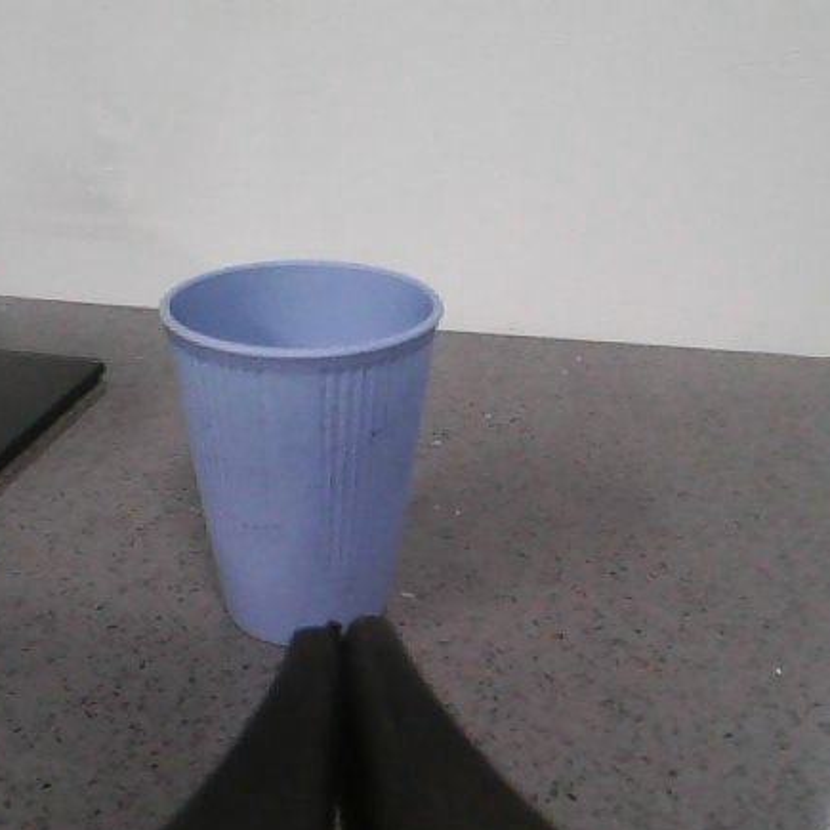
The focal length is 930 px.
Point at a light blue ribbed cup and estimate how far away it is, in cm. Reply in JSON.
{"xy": [300, 353], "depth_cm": 23.6}
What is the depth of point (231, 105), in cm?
53.1
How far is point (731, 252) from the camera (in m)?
0.508
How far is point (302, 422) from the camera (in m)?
0.246
